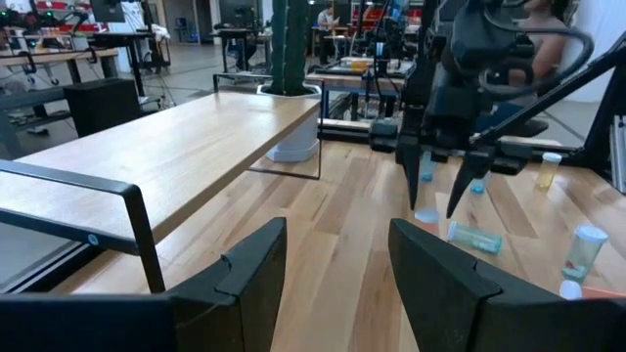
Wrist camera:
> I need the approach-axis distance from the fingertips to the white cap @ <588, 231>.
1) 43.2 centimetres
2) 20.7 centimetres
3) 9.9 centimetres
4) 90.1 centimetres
2
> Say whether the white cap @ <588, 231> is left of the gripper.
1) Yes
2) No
2
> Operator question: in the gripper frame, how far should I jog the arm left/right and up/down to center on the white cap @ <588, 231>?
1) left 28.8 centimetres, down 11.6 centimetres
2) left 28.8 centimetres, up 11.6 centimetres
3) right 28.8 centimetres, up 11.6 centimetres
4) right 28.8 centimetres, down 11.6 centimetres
4
